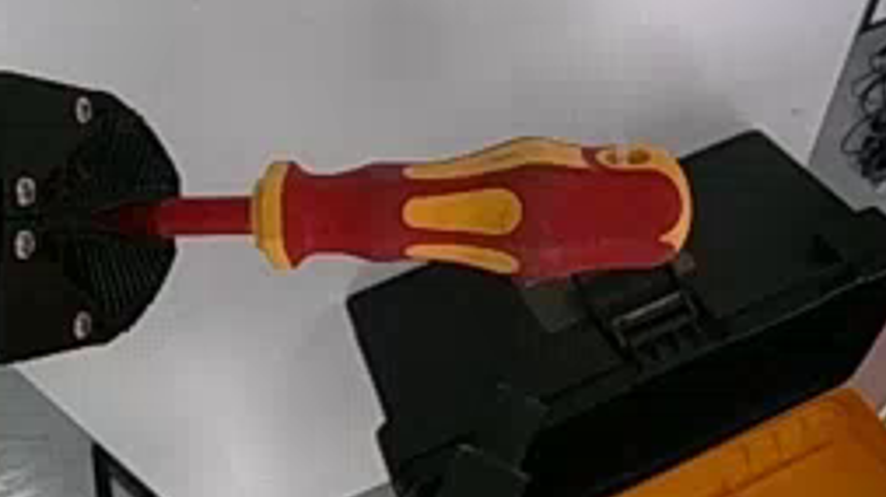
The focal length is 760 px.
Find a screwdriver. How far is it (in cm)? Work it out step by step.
Position in the image: (534, 211)
Edges: (124, 210), (691, 210)
Apparent size = 691 - 124 = 567 px
True size ~ 12.9 cm
Distance from the camera = focal length * true size / apparent size = 760 * 12.9 / 567 = 17.3 cm
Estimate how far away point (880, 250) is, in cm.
46.4
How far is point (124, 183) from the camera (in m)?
0.164
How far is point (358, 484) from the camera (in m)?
0.740
